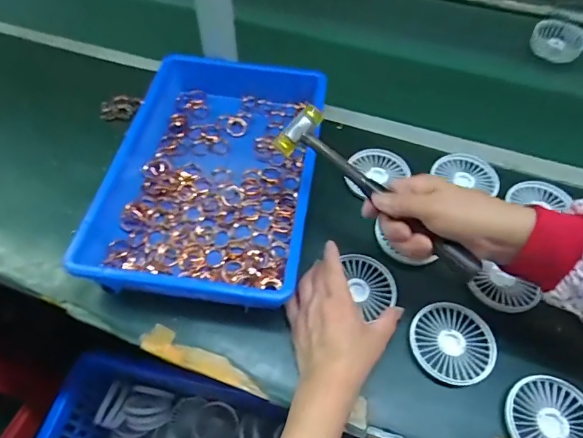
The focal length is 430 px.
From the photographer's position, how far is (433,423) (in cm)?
42.3

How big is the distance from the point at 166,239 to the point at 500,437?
41.6 cm

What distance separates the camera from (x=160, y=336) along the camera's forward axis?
467 millimetres

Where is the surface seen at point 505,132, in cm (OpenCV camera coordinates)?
(40.4, -16.3, 80.7)

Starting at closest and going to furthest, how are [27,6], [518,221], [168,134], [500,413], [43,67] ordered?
[518,221], [500,413], [168,134], [43,67], [27,6]

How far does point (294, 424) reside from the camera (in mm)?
388

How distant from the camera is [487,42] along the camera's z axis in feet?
2.726

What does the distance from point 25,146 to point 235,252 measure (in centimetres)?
35.3

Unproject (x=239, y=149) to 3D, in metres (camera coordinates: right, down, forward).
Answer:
(-0.073, -0.098, 0.603)

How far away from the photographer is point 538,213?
0.368 meters

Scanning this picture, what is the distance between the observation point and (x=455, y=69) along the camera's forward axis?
0.731 meters

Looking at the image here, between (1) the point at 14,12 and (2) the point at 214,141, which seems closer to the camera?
(2) the point at 214,141

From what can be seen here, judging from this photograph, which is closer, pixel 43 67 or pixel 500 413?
pixel 500 413

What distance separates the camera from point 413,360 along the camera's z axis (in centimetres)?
45.6

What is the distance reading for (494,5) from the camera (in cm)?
76.1

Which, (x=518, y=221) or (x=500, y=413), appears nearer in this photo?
(x=518, y=221)

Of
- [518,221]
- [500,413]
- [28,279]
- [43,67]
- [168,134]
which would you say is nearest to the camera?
[518,221]

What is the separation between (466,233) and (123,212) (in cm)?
39.8

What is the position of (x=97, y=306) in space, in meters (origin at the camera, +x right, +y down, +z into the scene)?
(-0.219, 0.098, 0.483)

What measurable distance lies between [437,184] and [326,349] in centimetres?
18.7

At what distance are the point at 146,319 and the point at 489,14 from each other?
29.92 inches

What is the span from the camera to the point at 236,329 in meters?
0.476

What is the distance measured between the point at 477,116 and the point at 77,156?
0.751 meters
